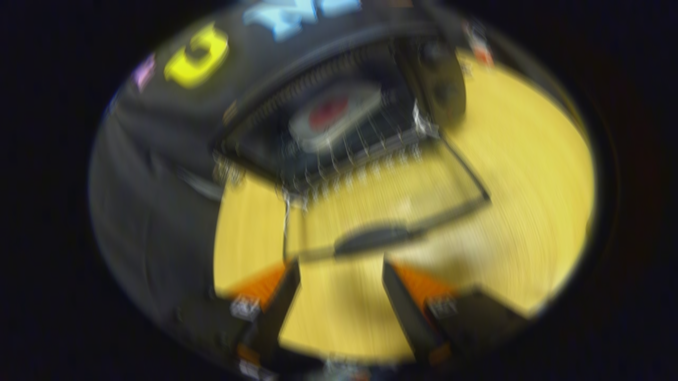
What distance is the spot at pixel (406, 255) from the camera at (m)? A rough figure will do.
0.16 meters

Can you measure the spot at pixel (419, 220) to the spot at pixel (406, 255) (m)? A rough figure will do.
0.05 meters

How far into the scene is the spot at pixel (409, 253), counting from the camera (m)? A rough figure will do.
0.16 meters

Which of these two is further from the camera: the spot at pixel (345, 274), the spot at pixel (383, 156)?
the spot at pixel (383, 156)

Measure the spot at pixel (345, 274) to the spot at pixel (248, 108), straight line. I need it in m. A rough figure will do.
0.26 meters

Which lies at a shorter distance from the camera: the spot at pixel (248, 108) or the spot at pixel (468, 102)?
the spot at pixel (248, 108)

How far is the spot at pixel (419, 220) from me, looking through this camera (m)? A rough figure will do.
0.17 meters

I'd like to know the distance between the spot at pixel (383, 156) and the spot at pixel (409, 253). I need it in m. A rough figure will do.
0.16 meters

